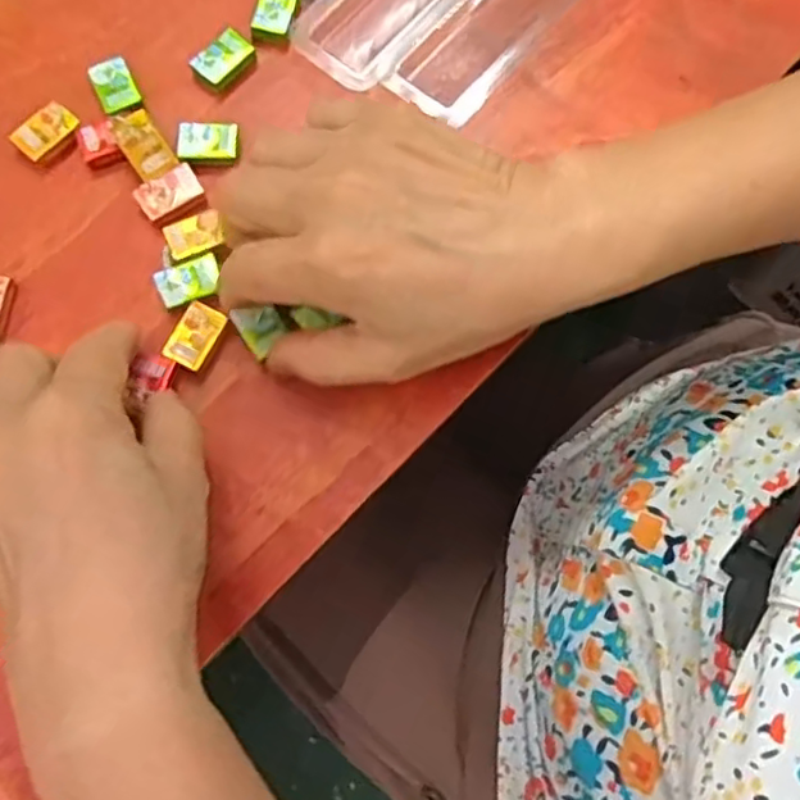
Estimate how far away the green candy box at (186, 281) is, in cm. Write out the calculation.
Endpoints: (155, 289), (220, 266)
True span ≈ 2.7 cm
Apparent span = √((220 − 155)² + (289 − 266)²) = 69 px
Focal length ≈ 760 px
Depth = focal length × true span / apparent span = 760 × 2.7 / 69 = 29.7 cm
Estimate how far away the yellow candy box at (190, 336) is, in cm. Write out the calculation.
Endpoints: (212, 307), (179, 365)
True span ≈ 2.6 cm
Apparent span = √((212 − 179)² + (365 − 307)²) = 67 px
Depth = focal length × true span / apparent span = 760 × 2.6 / 67 = 29.5 cm
